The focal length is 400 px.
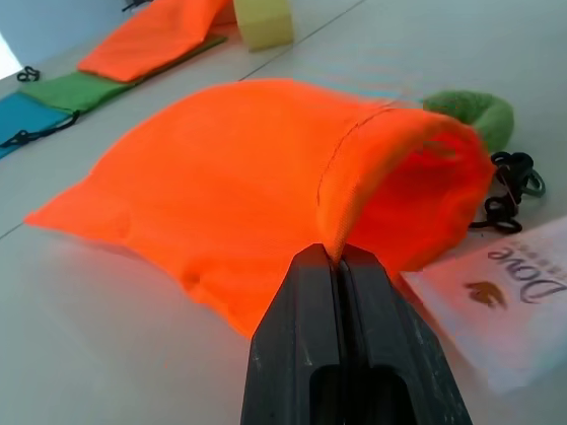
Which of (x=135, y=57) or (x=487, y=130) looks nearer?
(x=487, y=130)

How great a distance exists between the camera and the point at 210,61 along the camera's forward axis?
40.5cm

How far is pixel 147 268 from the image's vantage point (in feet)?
0.618

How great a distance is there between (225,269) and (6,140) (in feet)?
1.048

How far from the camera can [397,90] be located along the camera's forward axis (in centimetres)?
25.9

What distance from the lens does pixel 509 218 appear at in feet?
0.514

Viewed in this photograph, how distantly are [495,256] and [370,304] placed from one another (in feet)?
0.285

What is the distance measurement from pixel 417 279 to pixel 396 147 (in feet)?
0.199

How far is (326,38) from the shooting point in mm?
379

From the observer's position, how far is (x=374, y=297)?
0.070 m

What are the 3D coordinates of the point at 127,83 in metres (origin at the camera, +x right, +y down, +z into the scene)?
(-0.152, -0.126, 0.396)

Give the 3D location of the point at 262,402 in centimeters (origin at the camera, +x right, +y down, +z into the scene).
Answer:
(-0.3, 2.7, 5.7)

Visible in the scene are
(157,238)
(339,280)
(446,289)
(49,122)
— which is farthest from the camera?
(49,122)

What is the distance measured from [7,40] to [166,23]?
0.438 m

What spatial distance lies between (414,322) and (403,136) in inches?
1.73

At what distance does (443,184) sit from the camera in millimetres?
154

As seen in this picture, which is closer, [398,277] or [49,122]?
[398,277]

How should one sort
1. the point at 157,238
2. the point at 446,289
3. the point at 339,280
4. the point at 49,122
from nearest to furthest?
the point at 339,280
the point at 446,289
the point at 157,238
the point at 49,122

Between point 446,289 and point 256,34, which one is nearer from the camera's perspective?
point 446,289

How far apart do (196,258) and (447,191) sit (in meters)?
0.102

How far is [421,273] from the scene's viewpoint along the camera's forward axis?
137mm

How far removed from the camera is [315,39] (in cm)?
38.4

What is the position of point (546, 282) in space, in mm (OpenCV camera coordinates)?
(80, 21, 118)
